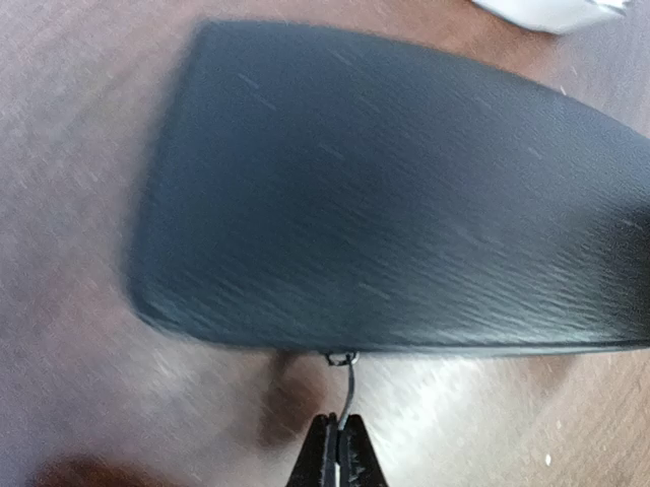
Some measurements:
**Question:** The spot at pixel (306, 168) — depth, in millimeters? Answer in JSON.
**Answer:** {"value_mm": 97}

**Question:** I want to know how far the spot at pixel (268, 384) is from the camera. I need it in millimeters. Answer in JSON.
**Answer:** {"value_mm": 110}

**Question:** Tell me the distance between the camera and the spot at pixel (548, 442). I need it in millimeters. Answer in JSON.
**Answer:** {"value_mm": 123}

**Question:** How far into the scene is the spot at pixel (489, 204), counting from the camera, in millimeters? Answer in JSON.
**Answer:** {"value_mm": 100}

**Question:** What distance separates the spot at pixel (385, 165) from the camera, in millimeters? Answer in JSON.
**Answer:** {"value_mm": 98}

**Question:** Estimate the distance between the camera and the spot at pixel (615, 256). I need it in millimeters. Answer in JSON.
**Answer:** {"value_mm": 107}

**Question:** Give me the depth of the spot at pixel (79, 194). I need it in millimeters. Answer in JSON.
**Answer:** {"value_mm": 103}

